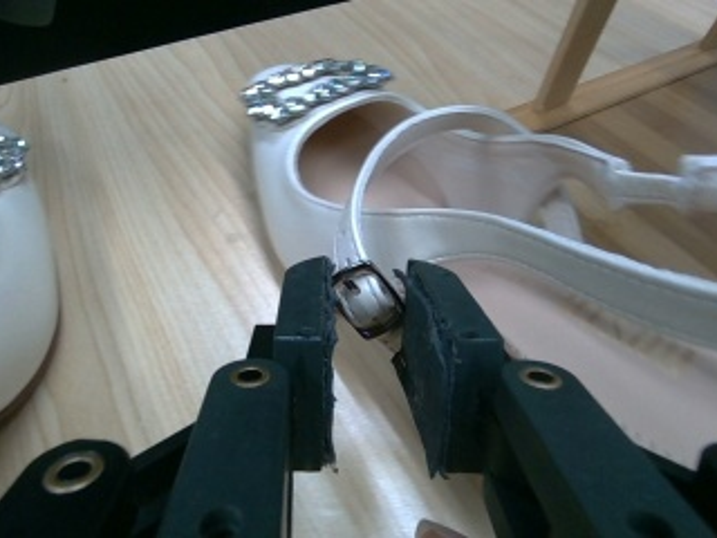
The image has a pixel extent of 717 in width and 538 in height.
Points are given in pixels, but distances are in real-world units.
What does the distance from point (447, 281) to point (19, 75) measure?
320 mm

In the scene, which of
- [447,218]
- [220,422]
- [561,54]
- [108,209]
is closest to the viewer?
[220,422]

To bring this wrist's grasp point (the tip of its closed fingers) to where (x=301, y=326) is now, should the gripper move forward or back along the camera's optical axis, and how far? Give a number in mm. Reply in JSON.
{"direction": "back", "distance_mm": 35}

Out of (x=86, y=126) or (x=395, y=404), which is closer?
(x=395, y=404)

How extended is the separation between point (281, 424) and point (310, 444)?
0.85 inches

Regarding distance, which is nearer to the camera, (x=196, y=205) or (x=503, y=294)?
(x=503, y=294)

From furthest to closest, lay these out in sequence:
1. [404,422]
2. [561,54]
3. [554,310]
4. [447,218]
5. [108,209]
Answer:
[561,54] → [108,209] → [554,310] → [404,422] → [447,218]

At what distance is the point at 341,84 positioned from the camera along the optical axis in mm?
191

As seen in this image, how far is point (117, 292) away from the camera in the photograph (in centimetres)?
17.6

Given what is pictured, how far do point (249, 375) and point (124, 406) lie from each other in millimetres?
103

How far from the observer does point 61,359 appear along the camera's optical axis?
158mm

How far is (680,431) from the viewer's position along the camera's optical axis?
150 millimetres

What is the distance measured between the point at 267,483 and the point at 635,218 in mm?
203

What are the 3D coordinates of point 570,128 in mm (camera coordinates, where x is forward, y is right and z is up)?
(247, 104, 69)

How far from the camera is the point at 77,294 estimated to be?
17.4 cm

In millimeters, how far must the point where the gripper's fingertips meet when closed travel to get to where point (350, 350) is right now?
59

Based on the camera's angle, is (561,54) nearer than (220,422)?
No

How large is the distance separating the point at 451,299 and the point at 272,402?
39 mm

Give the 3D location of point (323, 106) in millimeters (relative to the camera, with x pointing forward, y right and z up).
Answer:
(183, -13, 61)

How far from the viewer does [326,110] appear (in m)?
0.181

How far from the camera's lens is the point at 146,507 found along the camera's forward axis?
0.196 ft

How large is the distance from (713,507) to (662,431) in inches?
4.17

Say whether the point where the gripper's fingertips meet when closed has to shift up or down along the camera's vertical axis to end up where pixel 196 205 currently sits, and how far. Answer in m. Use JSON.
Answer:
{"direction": "up", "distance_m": 0.036}

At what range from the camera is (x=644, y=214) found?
0.214 m

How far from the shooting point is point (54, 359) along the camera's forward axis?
15.7 cm

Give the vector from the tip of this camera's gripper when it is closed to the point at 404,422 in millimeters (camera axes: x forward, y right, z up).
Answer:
(41, 13, -40)

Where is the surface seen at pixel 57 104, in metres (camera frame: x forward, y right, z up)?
(0.244, -0.158, 0.087)
